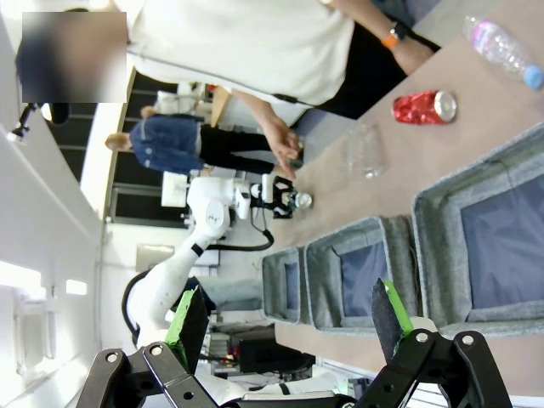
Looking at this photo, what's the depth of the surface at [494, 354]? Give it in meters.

about 0.339m

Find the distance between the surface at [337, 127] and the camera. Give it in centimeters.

about 251.7cm

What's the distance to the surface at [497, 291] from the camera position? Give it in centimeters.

about 35.0cm

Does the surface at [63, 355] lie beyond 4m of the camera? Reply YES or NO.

NO

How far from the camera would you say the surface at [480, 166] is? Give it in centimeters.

about 33.8cm

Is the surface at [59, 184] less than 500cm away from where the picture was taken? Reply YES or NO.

YES

